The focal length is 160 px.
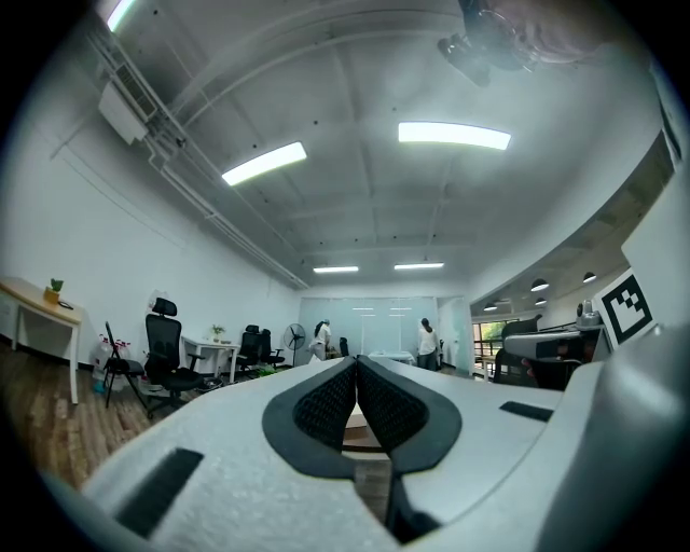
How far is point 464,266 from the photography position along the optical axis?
4736 mm

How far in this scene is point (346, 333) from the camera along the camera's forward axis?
472.5 centimetres

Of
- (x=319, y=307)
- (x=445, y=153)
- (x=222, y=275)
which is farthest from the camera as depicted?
(x=319, y=307)

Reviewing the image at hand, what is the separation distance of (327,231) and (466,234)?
381.9 centimetres

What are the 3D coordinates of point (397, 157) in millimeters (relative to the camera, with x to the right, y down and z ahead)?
(755, -1956, 2307)

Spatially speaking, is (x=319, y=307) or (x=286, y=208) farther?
(x=319, y=307)

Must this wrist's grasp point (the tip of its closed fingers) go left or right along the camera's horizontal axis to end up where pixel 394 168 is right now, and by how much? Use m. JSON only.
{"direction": "right", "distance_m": 0.736}

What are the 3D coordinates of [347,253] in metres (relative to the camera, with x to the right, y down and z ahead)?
(-0.120, -0.695, 5.098)

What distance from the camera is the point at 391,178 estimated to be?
2.709 m

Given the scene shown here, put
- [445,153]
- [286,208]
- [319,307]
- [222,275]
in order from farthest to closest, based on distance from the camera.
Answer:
[319,307] → [286,208] → [222,275] → [445,153]

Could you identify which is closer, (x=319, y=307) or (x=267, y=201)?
(x=267, y=201)

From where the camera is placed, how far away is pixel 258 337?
3510mm

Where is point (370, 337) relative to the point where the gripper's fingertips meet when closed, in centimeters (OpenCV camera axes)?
(53.6, 175.1, 443.3)

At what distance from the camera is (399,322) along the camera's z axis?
14.955 feet

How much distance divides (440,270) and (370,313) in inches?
105.15

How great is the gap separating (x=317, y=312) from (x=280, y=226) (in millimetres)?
2847

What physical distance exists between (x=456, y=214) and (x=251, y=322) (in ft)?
18.110

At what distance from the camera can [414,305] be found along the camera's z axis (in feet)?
15.329

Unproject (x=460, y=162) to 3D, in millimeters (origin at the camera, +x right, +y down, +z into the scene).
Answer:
(1879, -1960, 2159)

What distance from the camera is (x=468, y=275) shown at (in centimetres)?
442.4

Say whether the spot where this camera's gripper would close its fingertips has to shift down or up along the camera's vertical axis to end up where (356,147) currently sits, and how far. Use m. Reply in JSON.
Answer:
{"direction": "up", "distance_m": 2.037}

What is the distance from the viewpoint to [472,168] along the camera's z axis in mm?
2208

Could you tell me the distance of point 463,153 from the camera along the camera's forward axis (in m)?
2.003

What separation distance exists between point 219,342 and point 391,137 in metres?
4.415

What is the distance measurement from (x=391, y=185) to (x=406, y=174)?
1.226 feet

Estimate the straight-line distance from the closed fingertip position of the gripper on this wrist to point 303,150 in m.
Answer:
1.960
